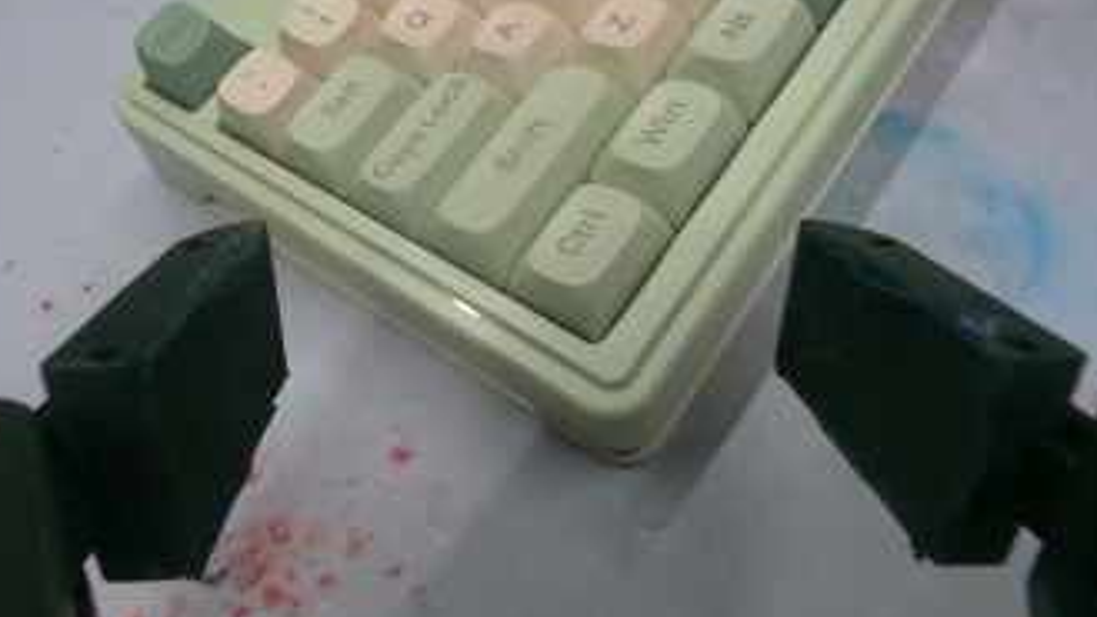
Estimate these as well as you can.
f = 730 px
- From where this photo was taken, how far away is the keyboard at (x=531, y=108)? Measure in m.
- approximately 0.125 meters
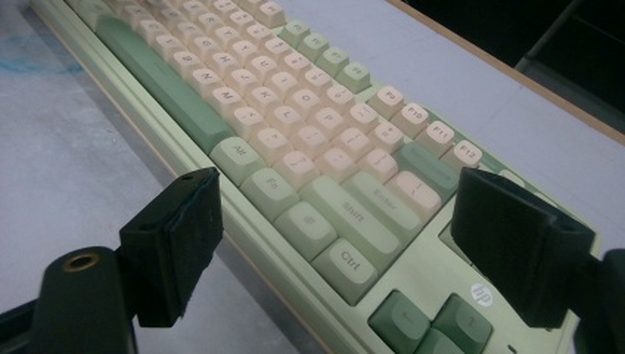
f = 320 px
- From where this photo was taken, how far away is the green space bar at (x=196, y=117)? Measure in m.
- approximately 0.158 meters
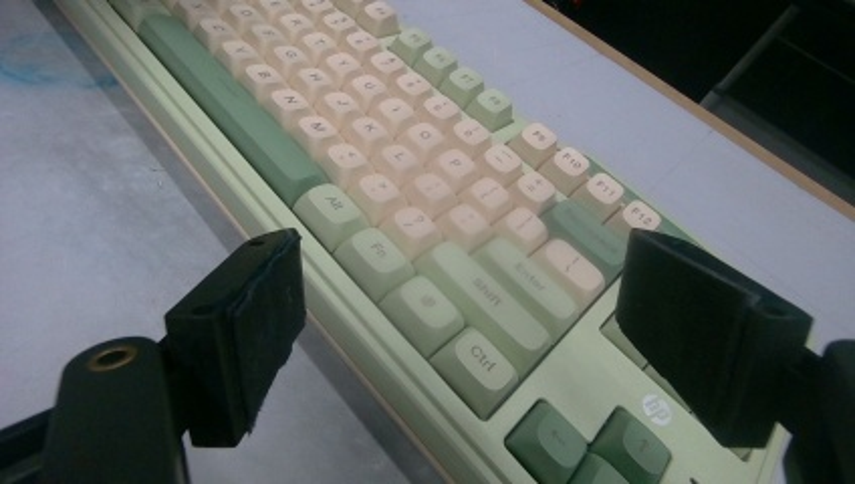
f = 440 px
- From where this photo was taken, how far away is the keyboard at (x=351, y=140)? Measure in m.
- approximately 0.178 meters
